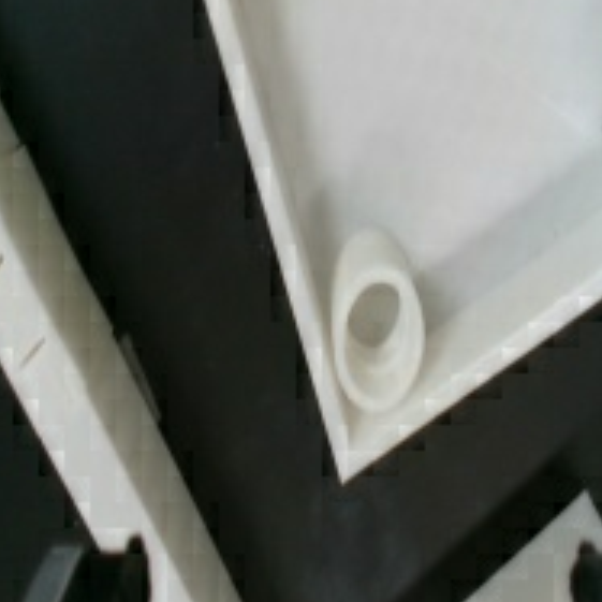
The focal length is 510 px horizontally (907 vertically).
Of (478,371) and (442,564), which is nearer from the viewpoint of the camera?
(478,371)

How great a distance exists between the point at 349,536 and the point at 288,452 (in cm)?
3.7

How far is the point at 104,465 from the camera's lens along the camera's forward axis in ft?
0.627

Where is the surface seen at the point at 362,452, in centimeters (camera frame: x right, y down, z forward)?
(2.2, 3.1, 18.4)

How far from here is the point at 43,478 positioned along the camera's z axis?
21.9cm

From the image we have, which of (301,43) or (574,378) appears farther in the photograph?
(574,378)

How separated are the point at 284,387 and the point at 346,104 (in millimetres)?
70

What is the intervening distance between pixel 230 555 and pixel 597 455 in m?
0.167

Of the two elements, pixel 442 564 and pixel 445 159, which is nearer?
pixel 445 159

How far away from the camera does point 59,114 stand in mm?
190

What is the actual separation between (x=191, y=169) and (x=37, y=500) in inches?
4.21

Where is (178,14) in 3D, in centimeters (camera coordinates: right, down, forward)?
(-4.3, -5.7, 18.4)

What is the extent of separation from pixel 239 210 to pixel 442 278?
0.083 metres

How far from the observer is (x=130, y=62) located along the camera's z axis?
0.187m

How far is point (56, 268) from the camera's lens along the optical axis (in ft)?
0.622

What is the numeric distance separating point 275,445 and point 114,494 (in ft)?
0.210

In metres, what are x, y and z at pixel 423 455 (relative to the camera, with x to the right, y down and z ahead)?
(0.054, 0.038, 0.222)

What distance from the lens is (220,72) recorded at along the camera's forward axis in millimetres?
188

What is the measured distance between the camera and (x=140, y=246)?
7.89 inches

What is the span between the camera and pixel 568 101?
190 millimetres

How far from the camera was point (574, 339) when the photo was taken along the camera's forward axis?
21.2 cm
